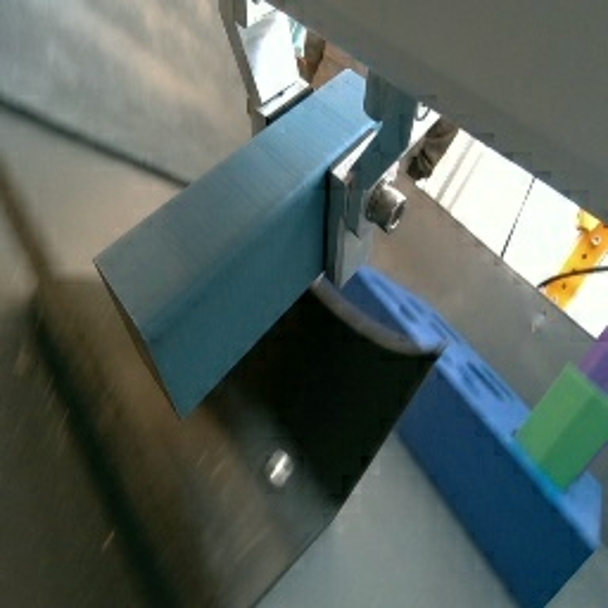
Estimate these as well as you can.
Comparing point x=77, y=331 and point x=100, y=43, the smaller distance from the camera belongs to point x=77, y=331.
Point x=523, y=428 is at a depth of 25.3 cm.
Of point x=276, y=138 and point x=143, y=108, the one nearer the lens is point x=276, y=138.
The z-distance from the camera to point x=286, y=495 is 14.4 cm.
